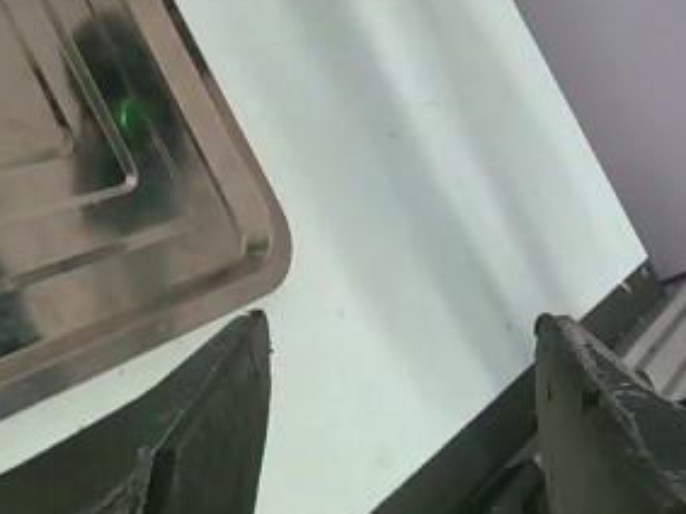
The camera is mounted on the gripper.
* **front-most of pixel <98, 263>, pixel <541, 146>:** Pixel <98, 263>
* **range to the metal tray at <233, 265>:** 430 mm
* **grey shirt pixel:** Not in view
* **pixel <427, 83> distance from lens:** 628 mm
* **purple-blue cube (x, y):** Not visible
